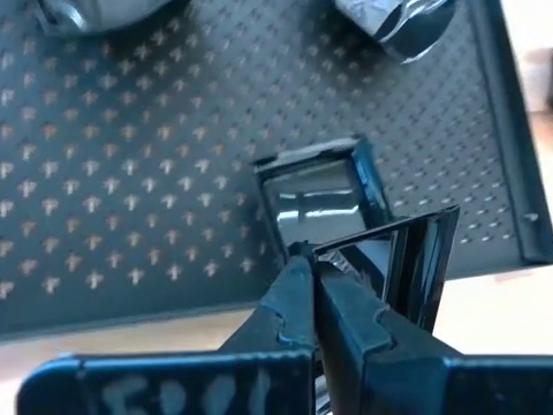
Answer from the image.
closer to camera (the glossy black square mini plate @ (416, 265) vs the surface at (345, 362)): surface at (345, 362)
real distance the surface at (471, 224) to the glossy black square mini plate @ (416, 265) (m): 0.110
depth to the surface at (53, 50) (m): 0.165
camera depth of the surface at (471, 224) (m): 0.210
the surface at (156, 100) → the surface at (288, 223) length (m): 0.084
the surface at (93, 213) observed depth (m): 0.157
